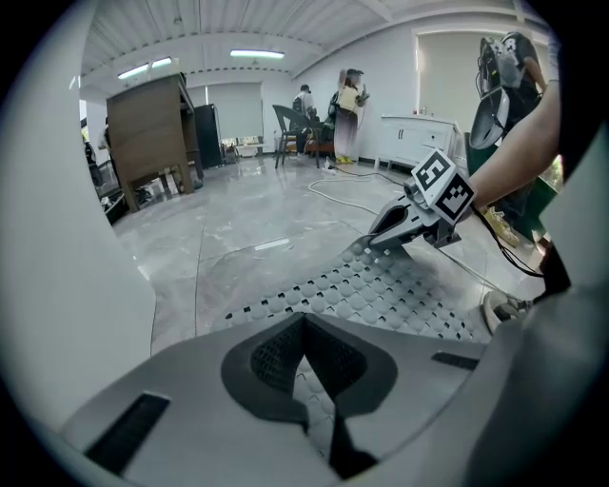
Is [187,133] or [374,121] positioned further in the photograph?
[374,121]

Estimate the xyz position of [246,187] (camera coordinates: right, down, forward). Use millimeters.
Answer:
(-318, -331, 765)

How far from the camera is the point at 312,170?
1.222m

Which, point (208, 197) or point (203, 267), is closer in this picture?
point (203, 267)

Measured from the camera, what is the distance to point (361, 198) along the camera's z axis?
0.621 meters

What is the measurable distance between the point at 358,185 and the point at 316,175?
351mm

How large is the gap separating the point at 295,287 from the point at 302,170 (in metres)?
1.255

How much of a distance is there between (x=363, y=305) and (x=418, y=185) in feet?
0.662

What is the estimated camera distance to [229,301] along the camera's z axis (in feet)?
0.694

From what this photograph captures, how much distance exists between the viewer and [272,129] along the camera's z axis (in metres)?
3.859

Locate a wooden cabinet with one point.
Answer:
(147,143)

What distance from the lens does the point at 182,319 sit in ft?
0.571

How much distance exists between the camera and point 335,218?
450 mm

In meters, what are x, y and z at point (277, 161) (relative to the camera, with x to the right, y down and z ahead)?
(-0.257, -0.871, 1.352)

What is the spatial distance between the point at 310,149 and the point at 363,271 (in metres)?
3.313

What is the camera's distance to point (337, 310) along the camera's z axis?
0.590 feet

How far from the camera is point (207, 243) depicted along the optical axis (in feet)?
1.107

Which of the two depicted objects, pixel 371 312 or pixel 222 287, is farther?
pixel 222 287
